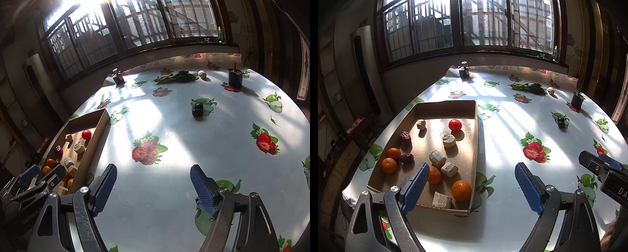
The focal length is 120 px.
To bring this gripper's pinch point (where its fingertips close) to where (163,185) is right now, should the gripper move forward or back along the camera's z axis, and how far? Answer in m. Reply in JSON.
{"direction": "forward", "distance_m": 0.050}

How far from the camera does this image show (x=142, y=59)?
1.137m

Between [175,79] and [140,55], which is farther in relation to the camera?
[140,55]

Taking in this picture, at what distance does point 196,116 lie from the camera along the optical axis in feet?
0.895

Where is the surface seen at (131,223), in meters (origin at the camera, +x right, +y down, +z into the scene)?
(-0.034, 0.138, 0.143)

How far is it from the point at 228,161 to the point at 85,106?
0.614 metres

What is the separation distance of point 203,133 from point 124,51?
4.822ft

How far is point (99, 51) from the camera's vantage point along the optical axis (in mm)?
1271

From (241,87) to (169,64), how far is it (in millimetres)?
422

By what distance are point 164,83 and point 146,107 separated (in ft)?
0.590

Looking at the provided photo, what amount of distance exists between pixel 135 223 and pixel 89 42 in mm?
1973

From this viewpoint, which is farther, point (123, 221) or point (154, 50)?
point (154, 50)

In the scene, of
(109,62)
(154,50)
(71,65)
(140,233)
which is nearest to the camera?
(140,233)

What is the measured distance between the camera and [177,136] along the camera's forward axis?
248mm

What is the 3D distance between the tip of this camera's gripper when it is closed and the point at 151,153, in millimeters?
104

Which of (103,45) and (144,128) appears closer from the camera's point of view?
(144,128)

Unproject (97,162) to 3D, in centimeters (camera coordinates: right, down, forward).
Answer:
(-13.0, 6.7, 25.0)

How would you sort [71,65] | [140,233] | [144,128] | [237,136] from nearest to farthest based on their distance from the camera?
[140,233], [237,136], [144,128], [71,65]

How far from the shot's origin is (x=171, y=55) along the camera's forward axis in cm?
106.5

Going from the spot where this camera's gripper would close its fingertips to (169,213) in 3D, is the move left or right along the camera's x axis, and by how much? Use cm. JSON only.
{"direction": "right", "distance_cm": 2.2}

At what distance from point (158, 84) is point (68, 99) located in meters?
1.919

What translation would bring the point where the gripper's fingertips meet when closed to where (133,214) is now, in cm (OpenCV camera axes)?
(-3.1, 9.0, 2.4)

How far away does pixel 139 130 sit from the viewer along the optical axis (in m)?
0.291

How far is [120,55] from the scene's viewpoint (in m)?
1.220

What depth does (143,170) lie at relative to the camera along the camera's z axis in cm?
20.9

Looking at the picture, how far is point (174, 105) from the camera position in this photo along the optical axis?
1.096ft

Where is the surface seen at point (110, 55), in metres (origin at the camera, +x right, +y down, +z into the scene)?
(-0.589, -1.083, 1.307)
